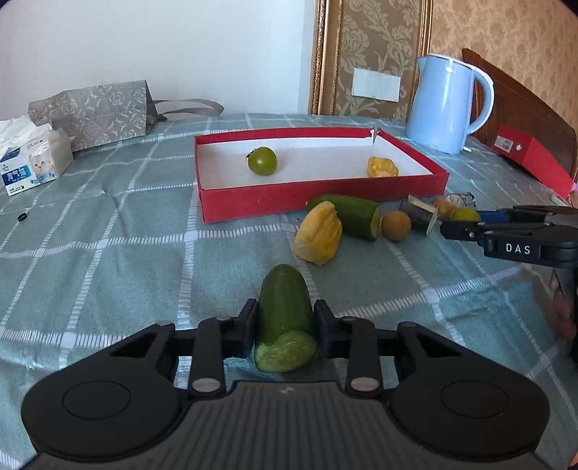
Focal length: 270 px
* **the spot at pixel [409, 387] depth (centimetres):** 6
* **measured depth of the spot at pixel [463, 259] (centimetres):** 23
* **the spot at pixel [239, 34] camera distance (centimetres):** 61
* **the spot at pixel [330, 160] vs the spot at pixel [70, 330] nearer camera:** spot at pixel [70, 330]
* **deeper of the spot at pixel [175, 188] and the spot at pixel [216, 19]:** spot at pixel [216, 19]
* **3D distance between the spot at pixel [330, 160] and the spot at pixel [239, 34] (centimetres):** 57
